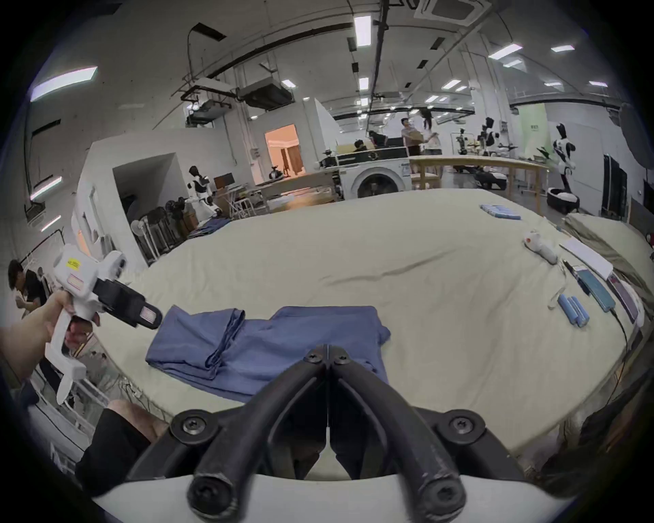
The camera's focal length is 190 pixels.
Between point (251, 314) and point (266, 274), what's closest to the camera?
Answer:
Point (251, 314)
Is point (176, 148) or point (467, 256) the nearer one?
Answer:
Point (467, 256)
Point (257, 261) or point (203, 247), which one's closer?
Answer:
Point (257, 261)
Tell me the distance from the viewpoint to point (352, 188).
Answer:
~1522 millimeters
